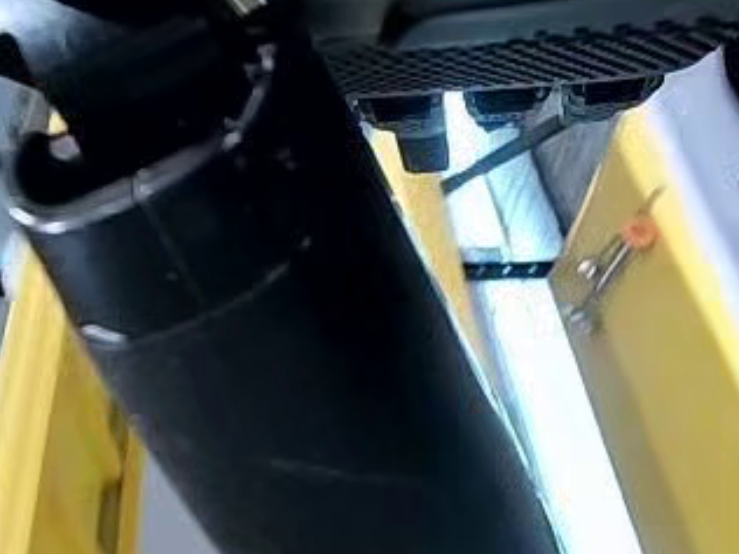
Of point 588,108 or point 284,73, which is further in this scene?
point 588,108

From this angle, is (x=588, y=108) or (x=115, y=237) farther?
(x=588, y=108)

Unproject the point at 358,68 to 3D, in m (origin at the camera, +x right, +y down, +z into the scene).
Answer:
(-0.001, -0.024, 0.081)

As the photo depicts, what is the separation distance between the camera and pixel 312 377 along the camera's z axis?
7.1cm

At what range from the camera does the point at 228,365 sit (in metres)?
0.069

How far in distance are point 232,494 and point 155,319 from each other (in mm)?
22

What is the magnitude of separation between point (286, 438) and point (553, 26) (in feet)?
0.159

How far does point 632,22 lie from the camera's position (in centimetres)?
6.6

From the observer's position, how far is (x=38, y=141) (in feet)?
0.213

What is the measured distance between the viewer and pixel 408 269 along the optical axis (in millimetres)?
76

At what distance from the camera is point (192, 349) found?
0.068 m

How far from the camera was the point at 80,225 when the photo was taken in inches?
2.43

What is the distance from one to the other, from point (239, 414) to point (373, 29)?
0.129 feet

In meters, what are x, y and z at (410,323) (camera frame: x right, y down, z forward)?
(0.004, 0.005, 0.075)

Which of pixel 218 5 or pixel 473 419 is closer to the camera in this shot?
pixel 218 5

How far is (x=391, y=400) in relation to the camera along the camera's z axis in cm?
7.4

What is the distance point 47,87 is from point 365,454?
0.045 m

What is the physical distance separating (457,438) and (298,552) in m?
0.022

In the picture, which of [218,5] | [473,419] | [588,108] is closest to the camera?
[218,5]

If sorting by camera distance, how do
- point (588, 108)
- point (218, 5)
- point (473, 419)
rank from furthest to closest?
1. point (588, 108)
2. point (473, 419)
3. point (218, 5)

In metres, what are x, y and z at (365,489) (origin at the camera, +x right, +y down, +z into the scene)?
(0.000, 0.023, 0.076)

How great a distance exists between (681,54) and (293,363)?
0.176 ft

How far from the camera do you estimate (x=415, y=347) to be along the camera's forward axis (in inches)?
2.96
